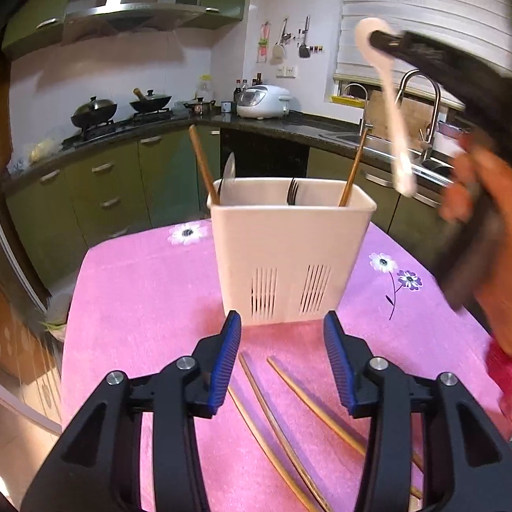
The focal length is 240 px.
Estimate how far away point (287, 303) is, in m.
0.260
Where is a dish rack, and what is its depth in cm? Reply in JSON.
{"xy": [284, 262], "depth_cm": 21.8}
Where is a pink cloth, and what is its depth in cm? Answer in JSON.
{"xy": [147, 295], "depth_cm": 29.5}
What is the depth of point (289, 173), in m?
1.036
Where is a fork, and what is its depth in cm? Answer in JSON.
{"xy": [294, 187], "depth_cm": 22.2}
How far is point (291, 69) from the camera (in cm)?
129.0
